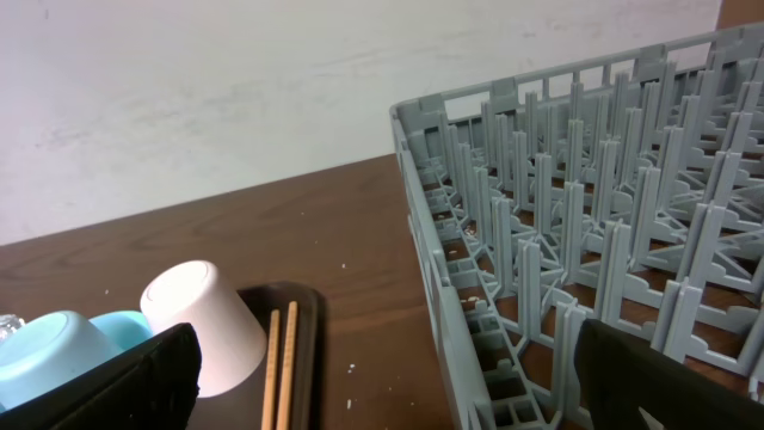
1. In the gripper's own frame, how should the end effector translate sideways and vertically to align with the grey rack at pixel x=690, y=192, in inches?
Right 11.0 in, down 2.2 in.
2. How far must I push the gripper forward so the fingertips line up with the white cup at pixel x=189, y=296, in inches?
5.7 in.
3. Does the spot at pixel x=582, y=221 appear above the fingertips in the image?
Yes.
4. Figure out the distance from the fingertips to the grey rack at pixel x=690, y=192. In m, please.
0.380 m.
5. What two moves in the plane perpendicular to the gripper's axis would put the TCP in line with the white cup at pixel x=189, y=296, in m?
Left 0.132 m, down 0.092 m.
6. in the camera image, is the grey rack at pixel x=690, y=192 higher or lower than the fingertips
Higher.
